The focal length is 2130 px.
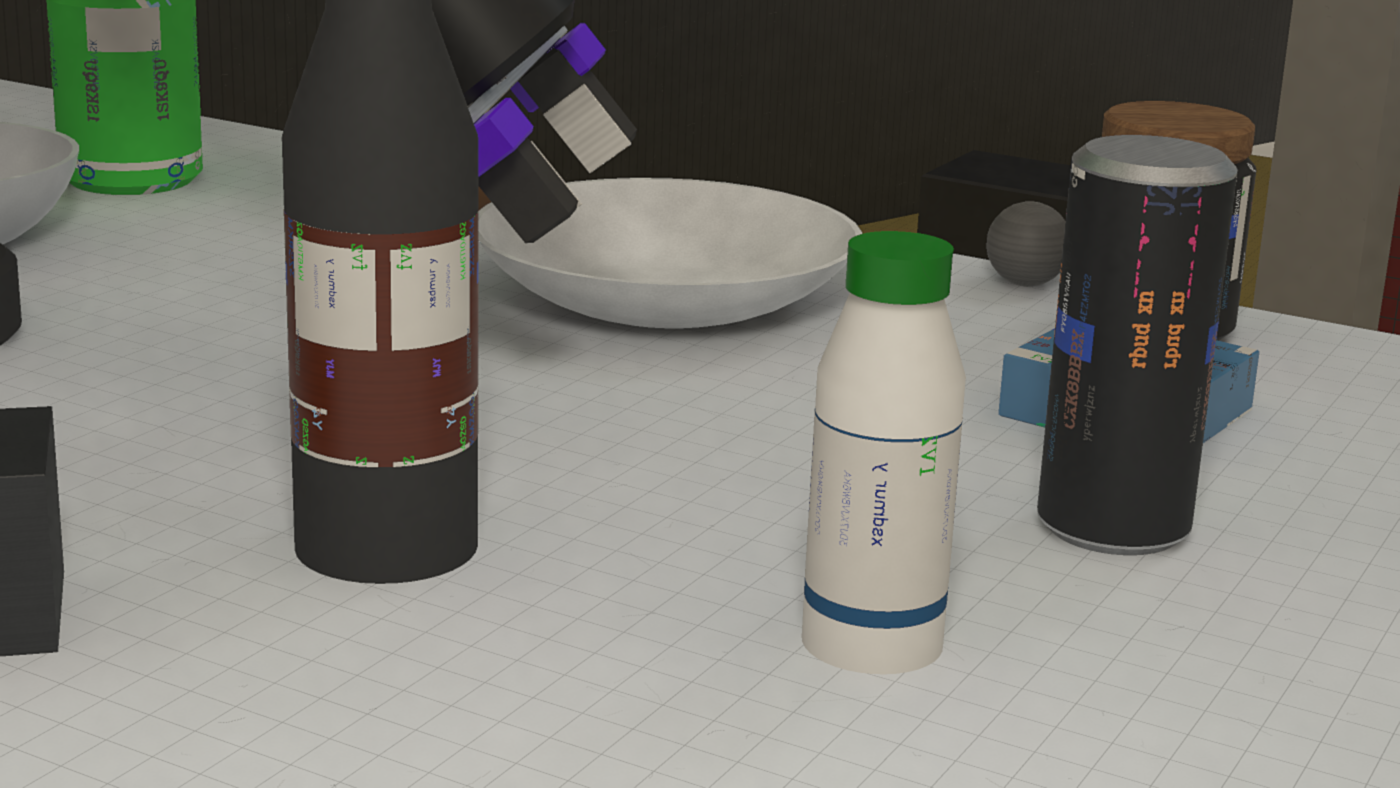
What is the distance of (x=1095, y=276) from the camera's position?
0.69 m

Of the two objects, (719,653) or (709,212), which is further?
(709,212)

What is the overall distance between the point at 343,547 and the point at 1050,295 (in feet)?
1.43

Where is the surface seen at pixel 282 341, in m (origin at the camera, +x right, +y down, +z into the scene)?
(-0.175, -0.022, 0.892)

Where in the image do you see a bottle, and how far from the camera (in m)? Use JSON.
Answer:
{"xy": [885, 461], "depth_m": 0.606}

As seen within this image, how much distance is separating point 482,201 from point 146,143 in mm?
178

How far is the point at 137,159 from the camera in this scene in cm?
108.9

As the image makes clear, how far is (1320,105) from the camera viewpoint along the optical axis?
2210 mm

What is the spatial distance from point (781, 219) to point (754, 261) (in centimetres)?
2.6

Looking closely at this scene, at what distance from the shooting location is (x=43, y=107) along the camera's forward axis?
1.28 meters

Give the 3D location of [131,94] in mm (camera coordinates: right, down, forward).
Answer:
(-288, -152, 1077)

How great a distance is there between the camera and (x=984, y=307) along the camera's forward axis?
3.192 feet

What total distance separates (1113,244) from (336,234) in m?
0.24

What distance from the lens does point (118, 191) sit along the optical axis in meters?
1.10

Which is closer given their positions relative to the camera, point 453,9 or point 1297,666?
point 1297,666

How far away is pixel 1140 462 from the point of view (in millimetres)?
701

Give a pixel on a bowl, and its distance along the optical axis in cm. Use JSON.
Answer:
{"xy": [675, 251], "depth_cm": 101.4}

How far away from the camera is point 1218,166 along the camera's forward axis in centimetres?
67.8
